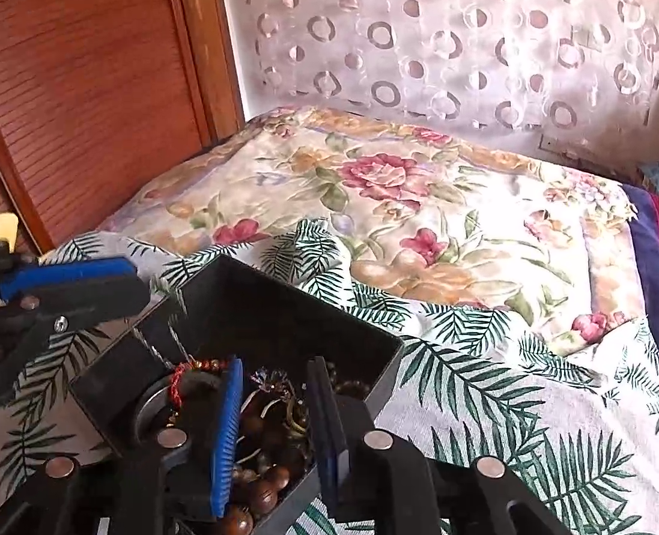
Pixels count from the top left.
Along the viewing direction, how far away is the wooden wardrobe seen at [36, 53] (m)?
0.553 metres
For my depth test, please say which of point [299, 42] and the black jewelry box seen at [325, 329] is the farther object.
point [299, 42]
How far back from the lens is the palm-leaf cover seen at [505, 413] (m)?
0.195 metres
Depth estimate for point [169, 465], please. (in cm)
6.5 centimetres
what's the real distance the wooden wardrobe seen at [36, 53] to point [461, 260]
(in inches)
42.0 inches
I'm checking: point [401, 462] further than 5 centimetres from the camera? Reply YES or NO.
YES
